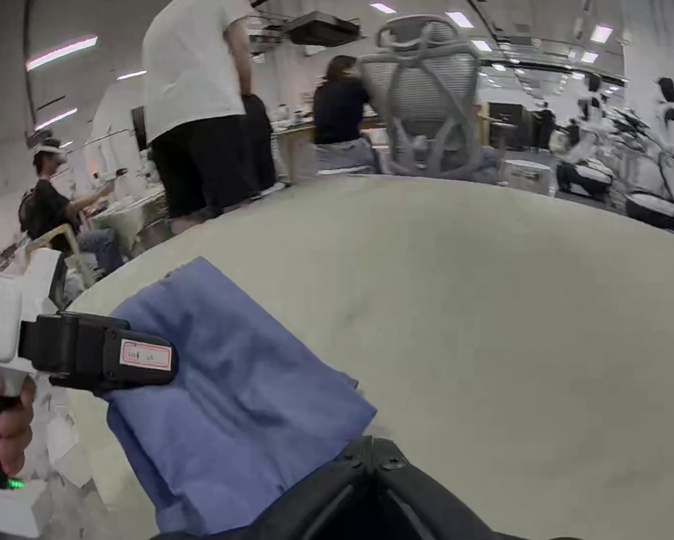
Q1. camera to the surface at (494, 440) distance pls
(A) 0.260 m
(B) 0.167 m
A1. B

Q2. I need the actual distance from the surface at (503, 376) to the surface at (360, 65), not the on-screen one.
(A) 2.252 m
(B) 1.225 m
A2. B

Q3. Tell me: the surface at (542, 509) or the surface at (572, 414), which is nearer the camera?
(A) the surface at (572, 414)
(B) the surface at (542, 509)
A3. B

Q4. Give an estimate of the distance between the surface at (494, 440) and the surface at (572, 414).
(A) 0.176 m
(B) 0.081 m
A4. B

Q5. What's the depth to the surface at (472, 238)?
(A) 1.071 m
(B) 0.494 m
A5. B

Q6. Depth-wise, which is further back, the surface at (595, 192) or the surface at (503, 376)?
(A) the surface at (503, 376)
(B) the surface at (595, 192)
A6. B

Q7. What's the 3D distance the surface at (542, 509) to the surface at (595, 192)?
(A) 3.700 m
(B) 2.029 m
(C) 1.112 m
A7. A

